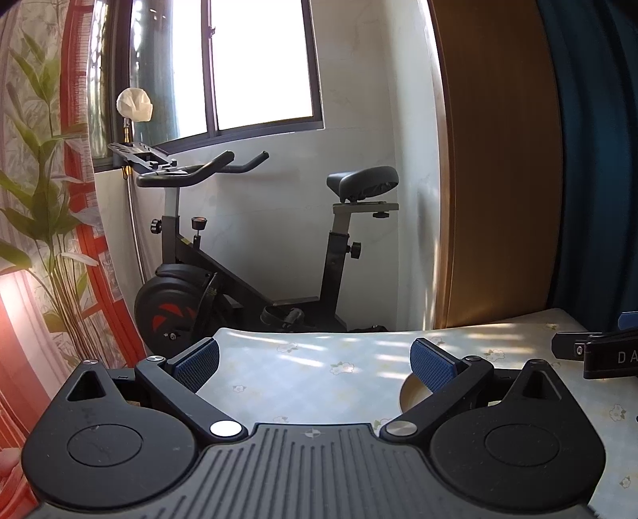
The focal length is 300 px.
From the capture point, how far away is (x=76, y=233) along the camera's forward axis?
57.0 centimetres

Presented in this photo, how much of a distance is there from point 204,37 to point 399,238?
1.292m

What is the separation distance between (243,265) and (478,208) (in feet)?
3.275

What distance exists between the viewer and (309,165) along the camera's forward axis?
1117mm

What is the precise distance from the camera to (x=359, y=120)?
3.391ft

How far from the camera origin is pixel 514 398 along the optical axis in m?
0.060

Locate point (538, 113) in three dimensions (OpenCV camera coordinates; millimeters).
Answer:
(489, -337, 443)

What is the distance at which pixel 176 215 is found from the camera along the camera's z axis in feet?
3.062

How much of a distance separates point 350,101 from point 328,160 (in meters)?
0.255

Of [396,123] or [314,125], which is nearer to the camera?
[396,123]

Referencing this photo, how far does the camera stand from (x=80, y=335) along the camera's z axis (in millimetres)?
560

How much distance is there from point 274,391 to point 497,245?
549mm

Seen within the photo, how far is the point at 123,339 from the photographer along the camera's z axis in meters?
0.720

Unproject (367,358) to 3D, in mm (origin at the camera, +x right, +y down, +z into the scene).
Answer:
(103, 175, 555)

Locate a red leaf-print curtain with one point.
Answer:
(40, 239)

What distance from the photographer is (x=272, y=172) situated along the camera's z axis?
3.738 ft

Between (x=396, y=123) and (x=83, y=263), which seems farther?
(x=396, y=123)

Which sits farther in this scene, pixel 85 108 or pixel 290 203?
pixel 290 203
